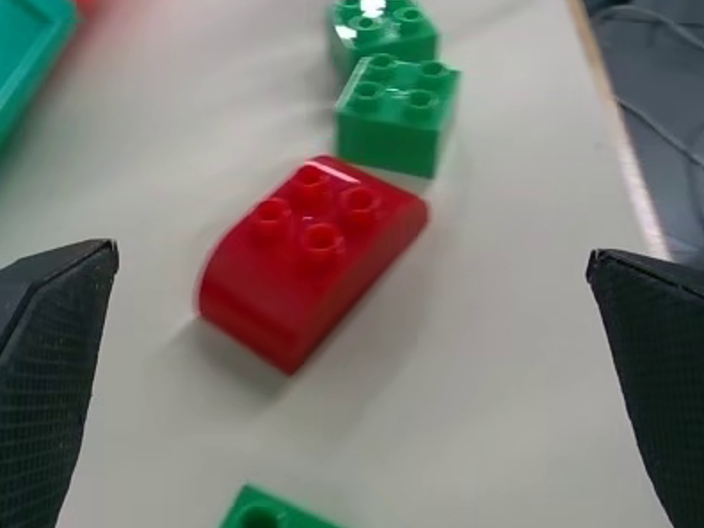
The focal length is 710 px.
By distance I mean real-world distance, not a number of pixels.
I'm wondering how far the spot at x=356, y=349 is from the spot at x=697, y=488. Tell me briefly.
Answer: That's roughly 10.4 centimeters.
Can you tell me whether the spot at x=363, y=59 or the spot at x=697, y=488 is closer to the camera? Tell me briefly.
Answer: The spot at x=697, y=488 is closer to the camera.
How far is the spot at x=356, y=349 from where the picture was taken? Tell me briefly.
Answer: I'd say 17.7 centimeters.
